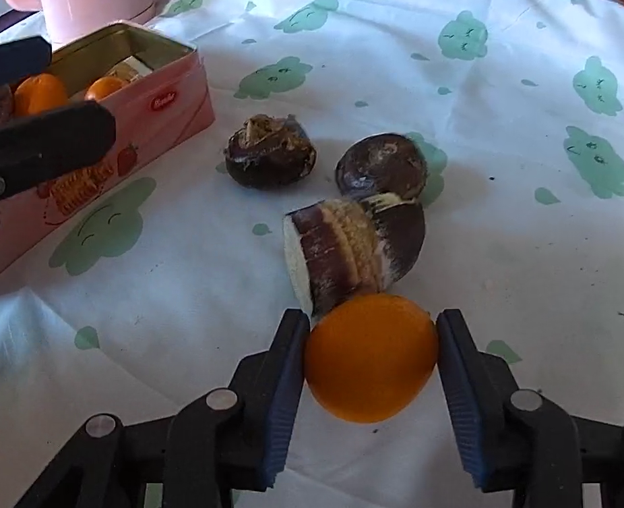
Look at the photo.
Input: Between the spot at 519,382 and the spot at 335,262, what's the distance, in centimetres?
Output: About 7.7 centimetres.
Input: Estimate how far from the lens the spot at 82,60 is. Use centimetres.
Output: I'd say 27.6 centimetres.
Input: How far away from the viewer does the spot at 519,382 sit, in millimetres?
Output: About 127 millimetres.
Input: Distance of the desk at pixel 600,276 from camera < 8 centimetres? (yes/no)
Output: no
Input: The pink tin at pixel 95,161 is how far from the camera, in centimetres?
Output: Roughly 10.3 centimetres from the viewpoint.
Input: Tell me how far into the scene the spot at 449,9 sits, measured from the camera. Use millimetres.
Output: Close to 306 millimetres.
